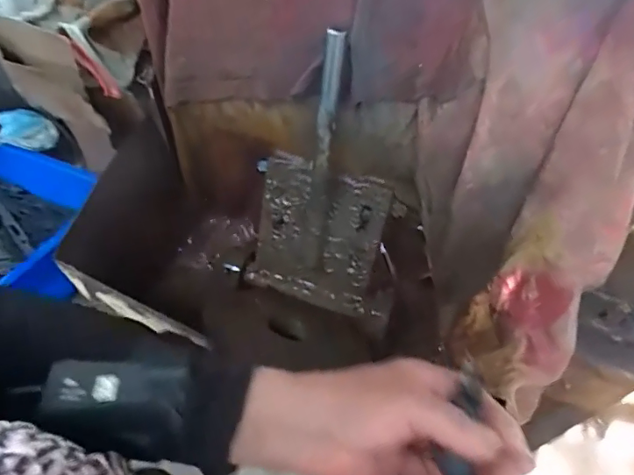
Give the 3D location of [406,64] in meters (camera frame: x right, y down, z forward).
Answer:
(0.084, -0.162, 0.455)

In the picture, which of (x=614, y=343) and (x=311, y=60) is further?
(x=614, y=343)

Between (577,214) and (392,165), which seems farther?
(392,165)

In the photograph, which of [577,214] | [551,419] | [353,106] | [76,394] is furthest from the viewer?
[551,419]

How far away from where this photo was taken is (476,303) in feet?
1.804

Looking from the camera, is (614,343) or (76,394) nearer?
(76,394)

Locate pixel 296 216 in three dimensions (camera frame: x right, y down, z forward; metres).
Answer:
(-0.025, -0.025, 0.591)

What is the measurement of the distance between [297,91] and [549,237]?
277 mm

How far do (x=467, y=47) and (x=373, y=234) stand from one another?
0.748 ft

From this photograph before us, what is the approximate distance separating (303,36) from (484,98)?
181 millimetres

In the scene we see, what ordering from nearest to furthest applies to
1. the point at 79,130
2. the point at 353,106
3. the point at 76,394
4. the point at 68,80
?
1. the point at 76,394
2. the point at 353,106
3. the point at 68,80
4. the point at 79,130

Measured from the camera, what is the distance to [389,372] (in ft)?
0.934

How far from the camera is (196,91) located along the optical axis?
52.6 centimetres

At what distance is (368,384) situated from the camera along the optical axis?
10.90 inches

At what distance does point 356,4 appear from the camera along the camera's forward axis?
462mm

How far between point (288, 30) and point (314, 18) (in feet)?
0.089

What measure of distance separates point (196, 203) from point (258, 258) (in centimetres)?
16.1

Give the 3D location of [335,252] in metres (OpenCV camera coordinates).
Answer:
(0.023, 0.019, 0.597)

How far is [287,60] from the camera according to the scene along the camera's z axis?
0.482 meters

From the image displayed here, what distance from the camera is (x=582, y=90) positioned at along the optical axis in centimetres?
42.3

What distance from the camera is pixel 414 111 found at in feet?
1.535

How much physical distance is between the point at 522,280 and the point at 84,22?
0.568 m

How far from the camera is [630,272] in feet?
1.984
